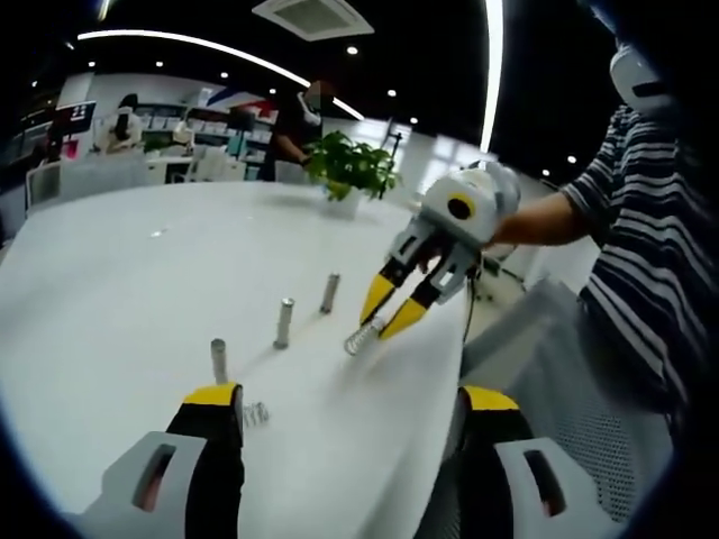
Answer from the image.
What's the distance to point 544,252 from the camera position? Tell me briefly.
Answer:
The range from the camera to point 544,252 is 140.8 inches.
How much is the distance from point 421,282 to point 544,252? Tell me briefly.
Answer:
The Euclidean distance from point 421,282 to point 544,252 measures 194.2 inches.
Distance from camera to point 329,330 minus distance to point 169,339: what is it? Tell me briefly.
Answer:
Behind point 169,339, at a greater camera distance, sits point 329,330, by 4.1 inches.
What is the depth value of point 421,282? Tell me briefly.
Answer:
Point 421,282 sits 8.7 inches from the camera.
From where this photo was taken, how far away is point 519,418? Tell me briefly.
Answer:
The camera sees point 519,418 at a depth of 2.6 inches.
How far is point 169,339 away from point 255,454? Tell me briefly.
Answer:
distance from point 169,339 to point 255,454 is roughly 5.7 inches
